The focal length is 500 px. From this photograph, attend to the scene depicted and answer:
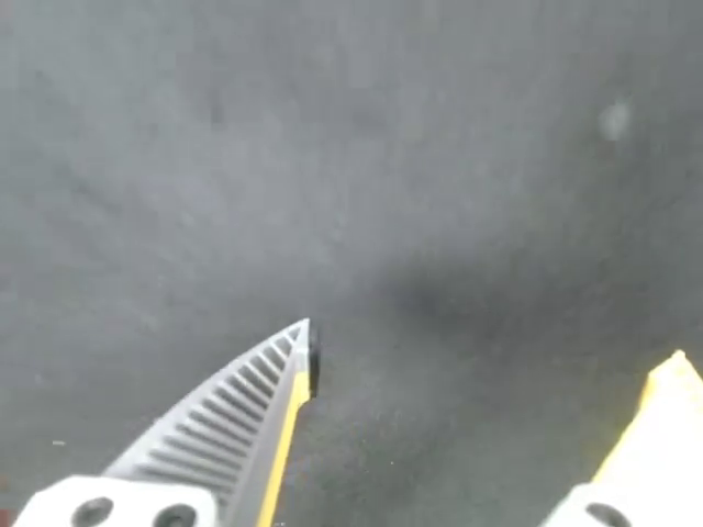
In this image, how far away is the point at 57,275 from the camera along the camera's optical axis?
0.574 ft

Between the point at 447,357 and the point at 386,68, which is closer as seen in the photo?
the point at 386,68

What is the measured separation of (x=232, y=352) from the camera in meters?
0.185

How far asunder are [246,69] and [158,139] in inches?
1.42

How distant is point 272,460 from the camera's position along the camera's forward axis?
0.303 feet

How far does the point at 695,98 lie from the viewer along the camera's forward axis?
15.5 cm

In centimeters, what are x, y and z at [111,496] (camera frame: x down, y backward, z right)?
(3.4, -7.1, -3.3)

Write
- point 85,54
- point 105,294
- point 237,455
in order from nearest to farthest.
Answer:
point 237,455
point 85,54
point 105,294

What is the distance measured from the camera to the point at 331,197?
165 mm

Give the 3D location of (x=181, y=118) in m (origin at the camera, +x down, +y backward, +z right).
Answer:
(-0.044, -0.157, -0.050)

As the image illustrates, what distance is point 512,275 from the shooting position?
0.174 m

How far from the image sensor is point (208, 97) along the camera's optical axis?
15.5cm

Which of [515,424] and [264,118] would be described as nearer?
[264,118]

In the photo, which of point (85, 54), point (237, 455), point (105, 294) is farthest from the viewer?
point (105, 294)

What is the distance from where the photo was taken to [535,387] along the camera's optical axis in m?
0.190

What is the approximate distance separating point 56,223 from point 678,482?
0.179m

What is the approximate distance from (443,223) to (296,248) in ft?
0.166

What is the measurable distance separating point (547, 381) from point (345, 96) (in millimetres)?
128

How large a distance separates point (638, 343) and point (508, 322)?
49 mm

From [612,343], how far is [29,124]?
0.695ft

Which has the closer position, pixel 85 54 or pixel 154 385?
pixel 85 54

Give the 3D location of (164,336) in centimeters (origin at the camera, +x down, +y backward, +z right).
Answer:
(2.9, -18.3, -6.4)

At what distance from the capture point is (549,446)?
0.199m
